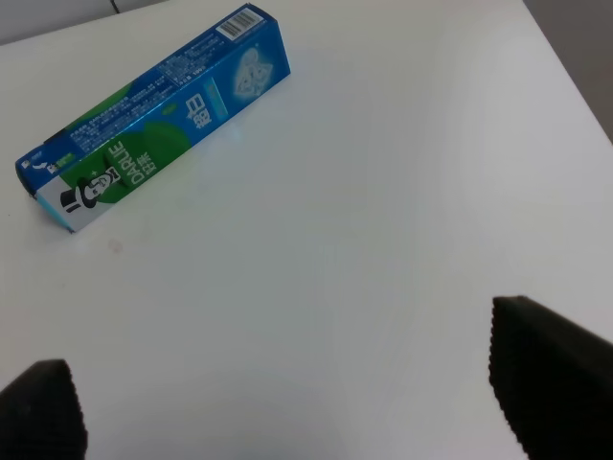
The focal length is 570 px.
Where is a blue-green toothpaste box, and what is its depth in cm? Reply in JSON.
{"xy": [153, 120], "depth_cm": 46.9}
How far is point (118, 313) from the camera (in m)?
0.422
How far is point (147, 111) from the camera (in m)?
0.462
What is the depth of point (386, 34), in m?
0.587
